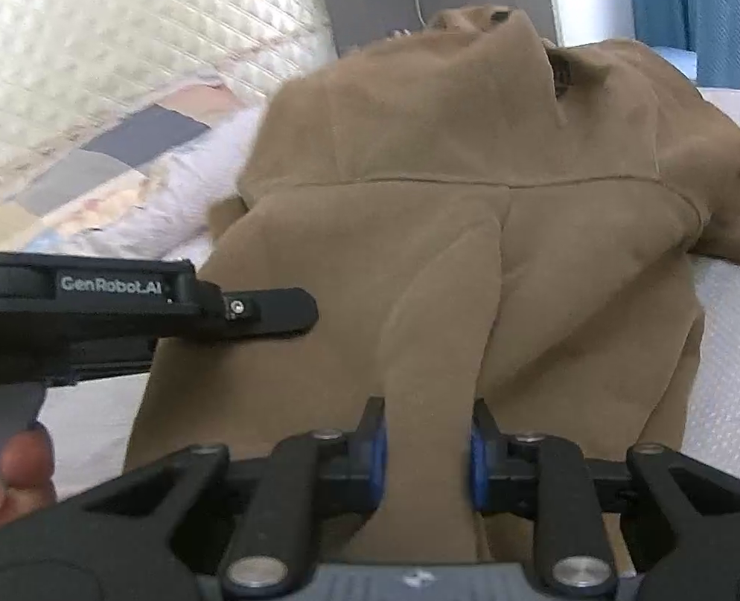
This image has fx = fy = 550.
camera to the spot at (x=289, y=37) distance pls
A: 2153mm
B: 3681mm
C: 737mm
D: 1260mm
D: 1260mm
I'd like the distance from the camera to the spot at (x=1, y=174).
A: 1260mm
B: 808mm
B: 808mm
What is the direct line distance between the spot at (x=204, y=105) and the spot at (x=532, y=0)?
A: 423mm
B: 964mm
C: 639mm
B: 964mm
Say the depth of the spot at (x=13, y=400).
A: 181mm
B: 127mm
A: 181mm
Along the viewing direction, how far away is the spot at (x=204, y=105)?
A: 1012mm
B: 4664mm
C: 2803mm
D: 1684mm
A: 1012mm
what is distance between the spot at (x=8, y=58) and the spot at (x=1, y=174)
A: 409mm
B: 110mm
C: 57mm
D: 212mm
D: 212mm
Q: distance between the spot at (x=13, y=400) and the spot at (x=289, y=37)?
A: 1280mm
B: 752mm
A: 1280mm
